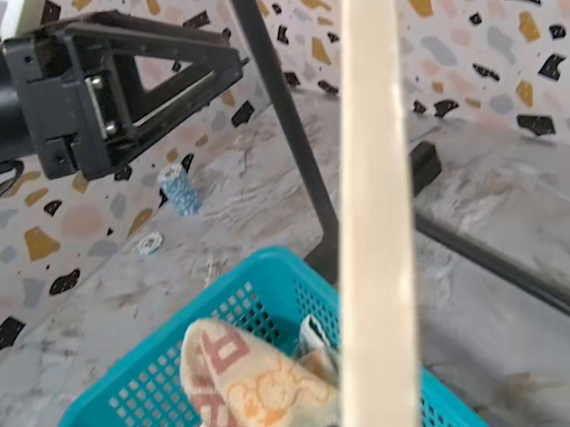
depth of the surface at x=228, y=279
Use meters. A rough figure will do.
Its depth is about 0.63 m.
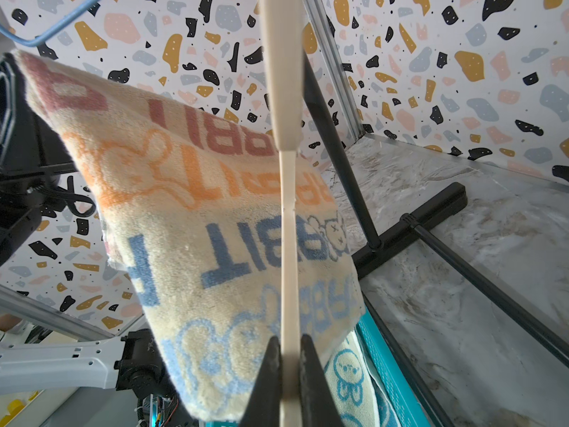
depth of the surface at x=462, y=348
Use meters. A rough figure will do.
Its depth is about 0.32 m.
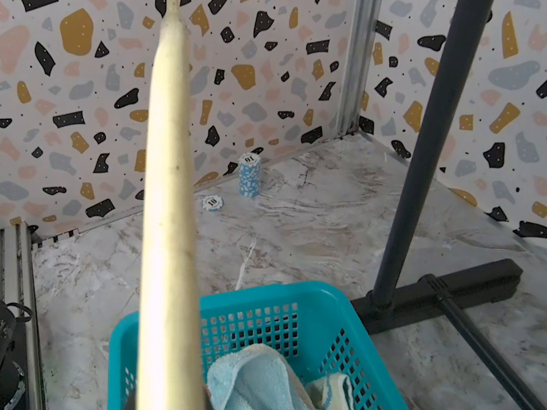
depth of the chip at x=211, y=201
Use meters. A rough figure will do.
Its depth is about 0.71 m.
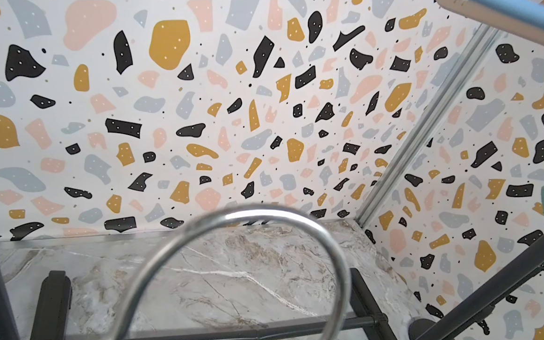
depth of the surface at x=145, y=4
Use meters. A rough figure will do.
Its depth is about 0.41 m.
